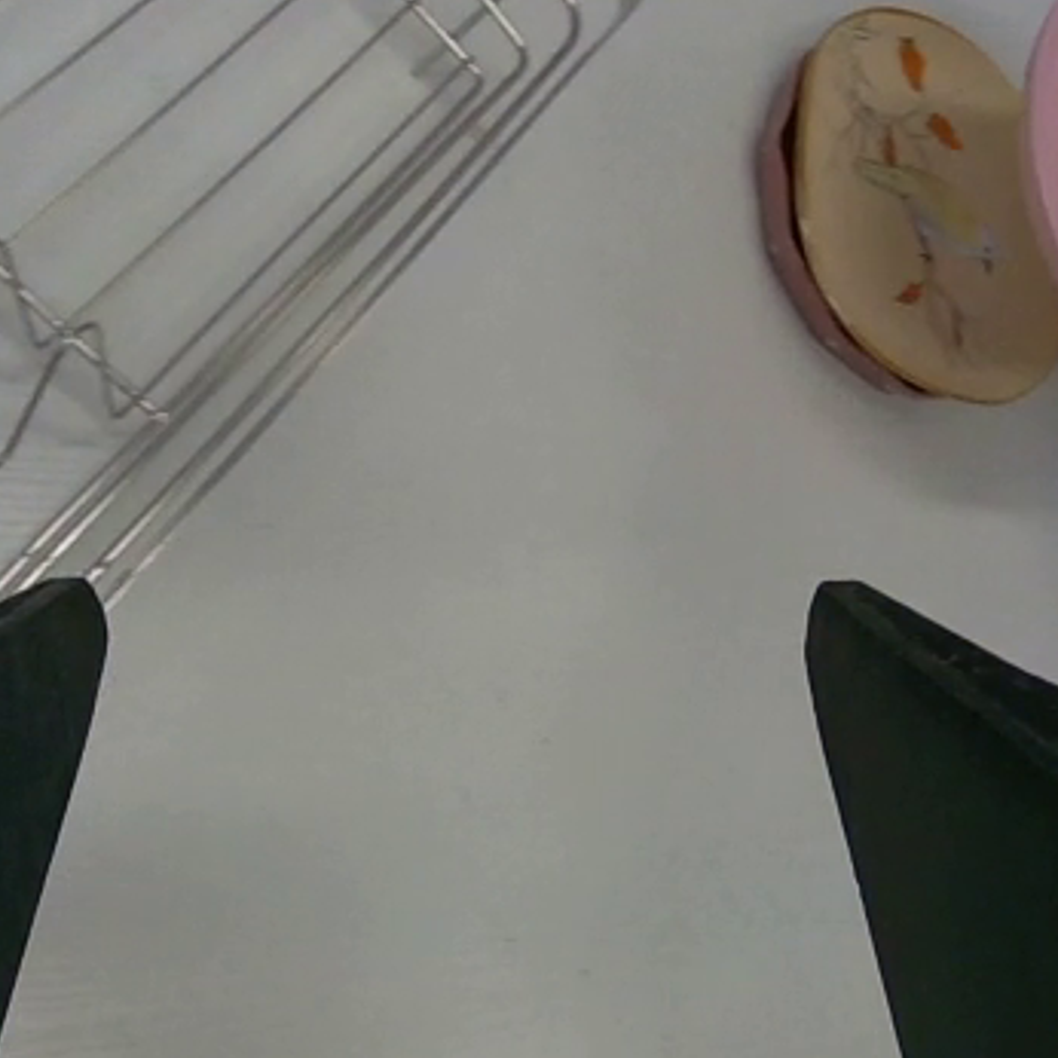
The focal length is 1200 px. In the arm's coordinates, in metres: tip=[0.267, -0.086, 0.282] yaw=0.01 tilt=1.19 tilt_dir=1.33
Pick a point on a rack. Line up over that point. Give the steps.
Rack: pixel (181, 7)
Spot straight below the gripper: (31, 682)
Gap right in the picture ≈ 0.028 m
Gap up in the picture ≈ 0.240 m
Picture right, in the arm's axes = (cos(yaw), sin(yaw)) = (cos(0.01), sin(0.01)) = (1.000, 0.010)
Picture up, in the arm's axes = (-sin(yaw), cos(yaw)) = (-0.010, 1.000)
Move = gap right × picture right + gap up × picture up = 0.028 × (1.000, 0.010) + 0.240 × (-0.010, 1.000) = (0.026, 0.240) m
New position = tip + move = (0.267, -0.086) + (0.026, 0.240) = (0.293, 0.154) m
Distance to move = √(0.026² + 0.240²) = 0.241 m
Lined up before moving (within 0.02 m)? 0.241 ≥ 0.02, so no
